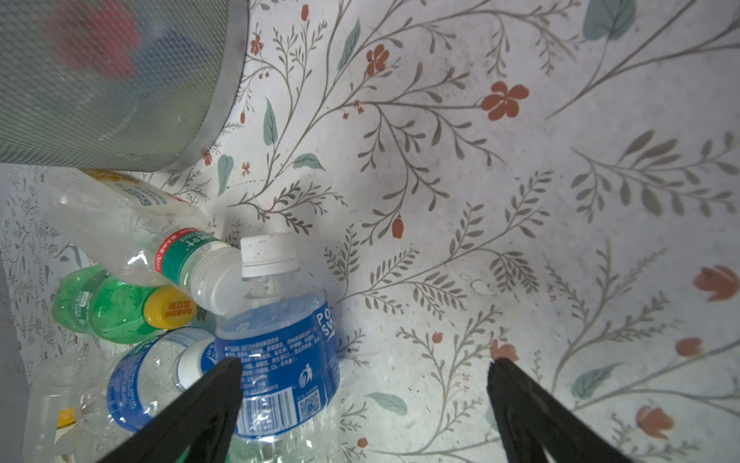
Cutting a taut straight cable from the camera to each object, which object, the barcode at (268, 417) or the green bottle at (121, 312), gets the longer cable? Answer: The green bottle
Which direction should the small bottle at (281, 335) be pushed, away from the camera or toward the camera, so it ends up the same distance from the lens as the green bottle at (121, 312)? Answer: Away from the camera
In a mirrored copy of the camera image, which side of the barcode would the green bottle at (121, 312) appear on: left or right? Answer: Right
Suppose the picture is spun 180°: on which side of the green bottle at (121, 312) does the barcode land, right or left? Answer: Left
